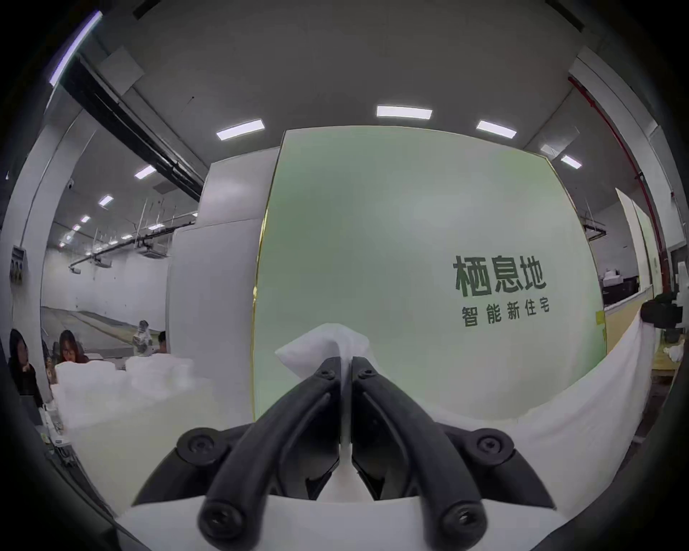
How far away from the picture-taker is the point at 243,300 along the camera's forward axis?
1.079 ft

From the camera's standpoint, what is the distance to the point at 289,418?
58mm

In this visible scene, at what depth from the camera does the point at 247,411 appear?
27.2 cm

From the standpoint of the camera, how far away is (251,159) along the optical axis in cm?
42.7

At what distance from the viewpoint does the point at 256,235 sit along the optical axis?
36.6cm

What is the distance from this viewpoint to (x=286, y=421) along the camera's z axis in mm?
56
